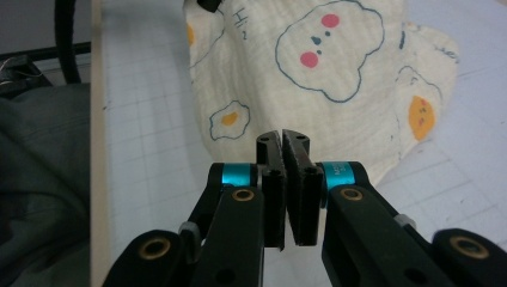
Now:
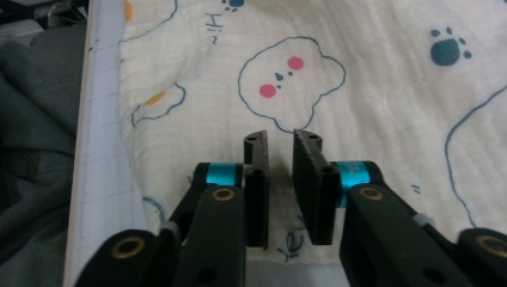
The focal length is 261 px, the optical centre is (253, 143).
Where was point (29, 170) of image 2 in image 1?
[18, 211]
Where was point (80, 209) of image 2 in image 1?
[112, 219]
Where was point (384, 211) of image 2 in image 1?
on the gripper
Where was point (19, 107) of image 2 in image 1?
[12, 154]
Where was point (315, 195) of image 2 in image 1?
on the gripper
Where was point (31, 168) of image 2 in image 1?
[20, 209]
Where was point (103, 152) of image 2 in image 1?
[125, 180]
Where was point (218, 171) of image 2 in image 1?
on the gripper
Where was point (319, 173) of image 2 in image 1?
on the gripper
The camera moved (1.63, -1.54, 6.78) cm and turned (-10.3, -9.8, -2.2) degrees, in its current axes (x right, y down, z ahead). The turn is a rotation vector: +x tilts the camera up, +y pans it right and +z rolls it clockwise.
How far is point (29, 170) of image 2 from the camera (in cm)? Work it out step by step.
Match in image 1: (18, 211)
Lens distortion: small
Without the rotation = (18, 211) rotated by (10.3, 9.8, 2.2) degrees = (92, 151)
Disparity in x = 92 - 29 = 63 px
Pixels from centre = 92 - 253 = -161 px
Depth = (focal length * move right - pixels from centre * move ahead) / disparity = (261 * 1.63 - (-161) * 6.78) / 63 = (425.43 - (-1091.58)) / 63 = 1517.01 / 63 = 24.1 cm
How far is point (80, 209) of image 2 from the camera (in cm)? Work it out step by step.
Match in image 1: (112, 219)
Lens distortion: small
Without the rotation = (112, 219) rotated by (10.3, 9.8, 2.2) degrees = (167, 162)
Disparity in x = 167 - 80 = 87 px
Pixels from centre = 167 - 253 = -86 px
Depth = (focal length * move right - pixels from centre * move ahead) / disparity = (261 * 1.63 - (-86) * 6.78) / 87 = (425.43 - (-583.08)) / 87 = 1008.51 / 87 = 11.6 cm
